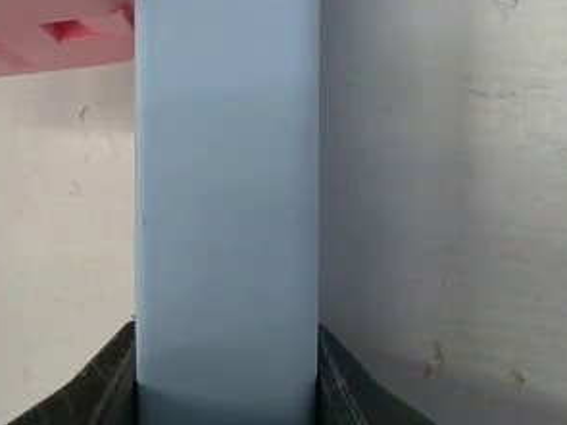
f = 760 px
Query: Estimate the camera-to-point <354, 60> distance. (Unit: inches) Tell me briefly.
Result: Maybe 5.8in.
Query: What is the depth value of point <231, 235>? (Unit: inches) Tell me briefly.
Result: About 4.3in from the camera.
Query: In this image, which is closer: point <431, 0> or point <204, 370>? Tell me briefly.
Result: Pretty sure it's point <204, 370>.
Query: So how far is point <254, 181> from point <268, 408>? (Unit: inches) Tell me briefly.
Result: I'd say 1.3in.
